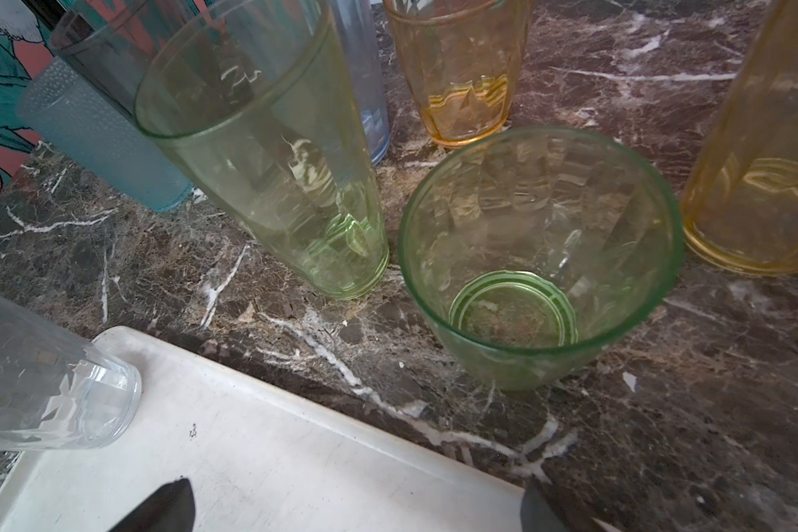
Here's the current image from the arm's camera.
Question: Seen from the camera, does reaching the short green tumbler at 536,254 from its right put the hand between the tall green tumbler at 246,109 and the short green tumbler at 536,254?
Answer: no

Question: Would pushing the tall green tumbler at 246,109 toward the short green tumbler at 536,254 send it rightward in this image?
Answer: yes

